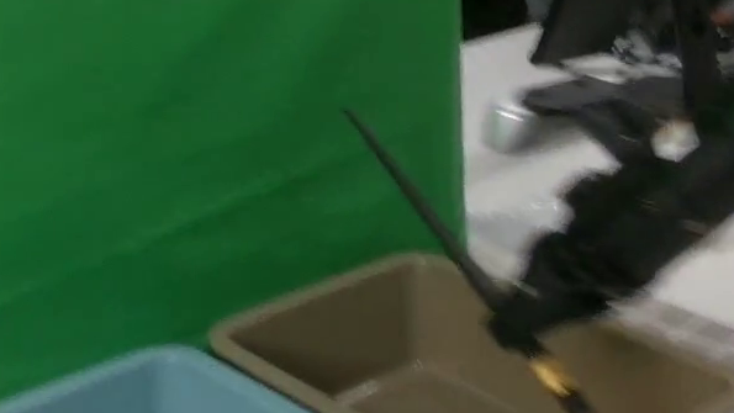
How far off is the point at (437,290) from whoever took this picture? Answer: 88.1 cm
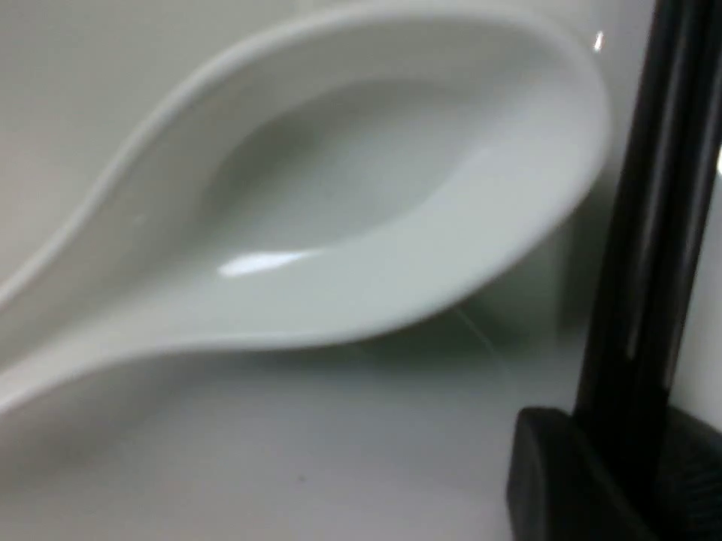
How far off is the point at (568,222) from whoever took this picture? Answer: 11.8 cm
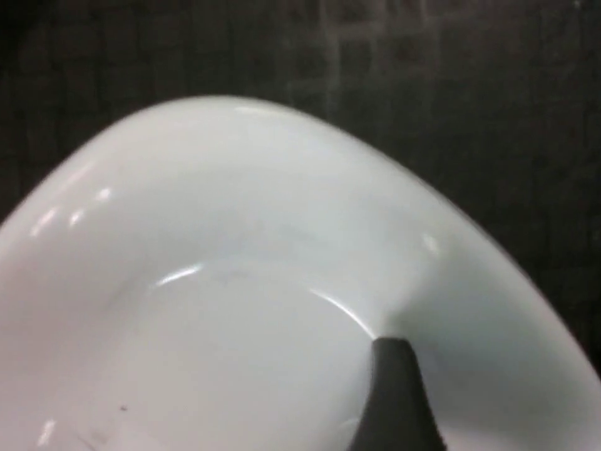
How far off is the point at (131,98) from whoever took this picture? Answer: 12.0 cm
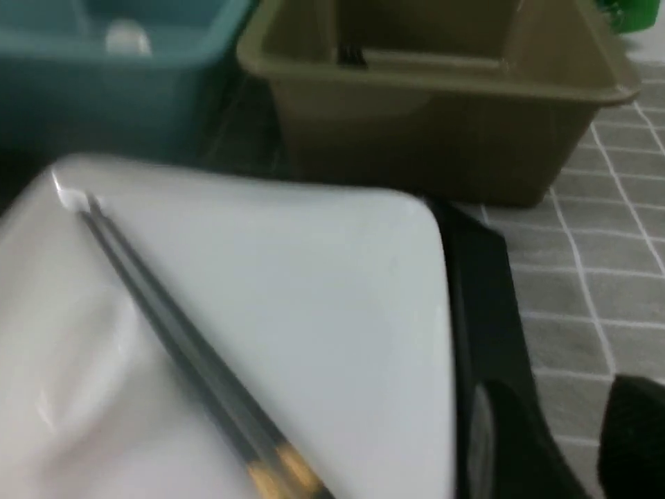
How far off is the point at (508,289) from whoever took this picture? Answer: 31.0 cm
